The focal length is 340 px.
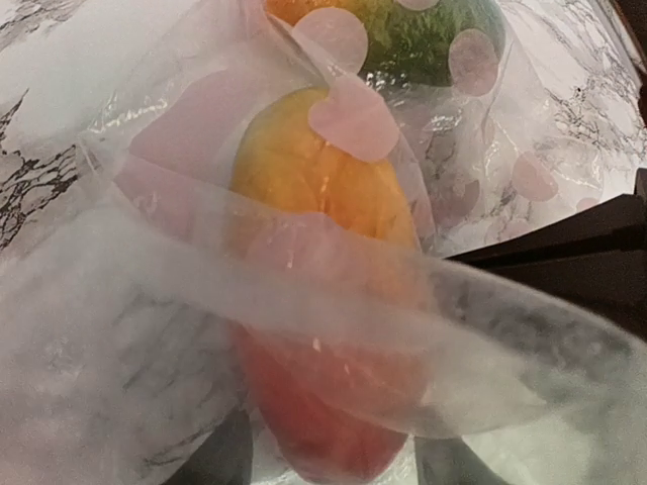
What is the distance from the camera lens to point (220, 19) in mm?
120

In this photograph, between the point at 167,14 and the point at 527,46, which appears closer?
the point at 167,14

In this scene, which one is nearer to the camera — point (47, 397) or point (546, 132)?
point (47, 397)

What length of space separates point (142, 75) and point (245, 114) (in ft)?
0.154

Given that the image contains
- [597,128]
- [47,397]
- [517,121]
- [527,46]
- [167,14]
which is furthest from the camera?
[597,128]

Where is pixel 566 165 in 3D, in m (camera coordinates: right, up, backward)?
(0.156, 0.056, -0.183)

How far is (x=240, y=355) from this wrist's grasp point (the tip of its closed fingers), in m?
0.038

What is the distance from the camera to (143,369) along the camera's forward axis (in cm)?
9.6

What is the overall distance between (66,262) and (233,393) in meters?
0.073

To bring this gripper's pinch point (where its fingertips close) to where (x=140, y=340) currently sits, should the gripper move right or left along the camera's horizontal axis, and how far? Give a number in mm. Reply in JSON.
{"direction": "left", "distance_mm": 63}

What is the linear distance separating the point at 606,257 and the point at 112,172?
153 mm

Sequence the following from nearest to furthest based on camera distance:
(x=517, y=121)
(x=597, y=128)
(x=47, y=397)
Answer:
1. (x=47, y=397)
2. (x=517, y=121)
3. (x=597, y=128)

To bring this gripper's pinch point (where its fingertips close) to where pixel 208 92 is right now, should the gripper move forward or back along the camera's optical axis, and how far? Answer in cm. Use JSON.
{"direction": "forward", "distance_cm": 2.1}

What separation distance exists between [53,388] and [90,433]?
0.066 feet

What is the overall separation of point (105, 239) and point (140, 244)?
0.013 meters

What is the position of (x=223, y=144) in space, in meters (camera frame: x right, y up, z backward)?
(-0.037, 0.036, -0.111)

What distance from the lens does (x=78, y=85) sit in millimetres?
98

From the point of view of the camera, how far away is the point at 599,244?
7.6 cm

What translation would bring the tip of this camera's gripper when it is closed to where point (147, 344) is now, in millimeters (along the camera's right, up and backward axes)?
(-61, 22, -5)

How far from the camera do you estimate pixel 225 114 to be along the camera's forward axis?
0.113 meters

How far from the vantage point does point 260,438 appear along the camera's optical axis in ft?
0.344

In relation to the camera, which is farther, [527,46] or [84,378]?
[527,46]

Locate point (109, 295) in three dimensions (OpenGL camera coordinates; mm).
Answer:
(-72, -15, -96)

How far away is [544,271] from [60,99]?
176 mm

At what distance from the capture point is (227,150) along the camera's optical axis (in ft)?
0.364

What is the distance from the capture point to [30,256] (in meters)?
0.087

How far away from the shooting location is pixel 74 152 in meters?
0.096
